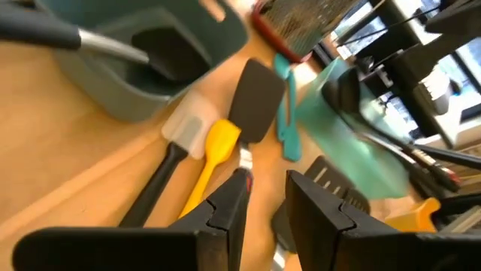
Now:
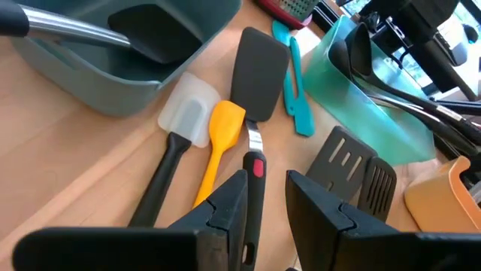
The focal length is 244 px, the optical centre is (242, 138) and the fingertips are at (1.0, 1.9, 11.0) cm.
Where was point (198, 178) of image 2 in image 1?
[189, 187]
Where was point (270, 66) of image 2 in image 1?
[267, 95]
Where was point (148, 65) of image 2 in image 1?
[160, 80]
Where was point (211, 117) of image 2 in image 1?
[209, 132]
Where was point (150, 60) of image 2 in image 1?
[164, 77]
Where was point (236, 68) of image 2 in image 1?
[237, 92]
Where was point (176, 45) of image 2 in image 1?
[188, 66]
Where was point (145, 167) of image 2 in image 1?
[144, 170]
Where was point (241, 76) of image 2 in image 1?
[241, 100]
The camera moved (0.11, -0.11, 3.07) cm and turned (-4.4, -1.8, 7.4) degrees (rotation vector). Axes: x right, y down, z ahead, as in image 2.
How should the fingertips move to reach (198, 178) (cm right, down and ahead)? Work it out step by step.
Same point in image 1: (189, 187)
Lens distortion: small
Corrected for the turn = (189, 187) rotated by (4.4, 1.8, -7.4) degrees = (203, 173)
Disparity in x = 203 − 198 = 5 px, too small to triangulate
Depth by eye ≈ 24.7 cm
Right of the camera = (x − centre x) × depth / focal length = (198 − 242) × 24.7 / 244 = -4.5 cm
Down from the camera = (y − centre y) × depth / focal length = (178 − 138) × 24.7 / 244 = 4.0 cm
From the fingertips = (right, down, depth) − fingertips = (-4.5, 4.0, 24.7) − (1.0, 1.9, 11.0) = (-5.5, 2.1, 13.7) cm
Between the fingers? no
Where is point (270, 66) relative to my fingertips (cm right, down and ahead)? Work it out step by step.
Same point in image 1: (267, 95)
Lens distortion: small
Corrected for the turn = (267, 95) rotated by (4.4, 1.8, -7.4) degrees = (268, 72)
Disparity in y = 72 − 66 = 6 px, too small to triangulate
Depth by eye ≈ 32.8 cm
Right of the camera = (x − centre x) × depth / focal length = (270 − 242) × 32.8 / 244 = 3.8 cm
Down from the camera = (y − centre y) × depth / focal length = (66 − 138) × 32.8 / 244 = -9.7 cm
From the fingertips = (right, down, depth) − fingertips = (3.8, -9.7, 32.8) − (1.0, 1.9, 11.0) = (2.8, -11.6, 21.8) cm
Between the fingers? no
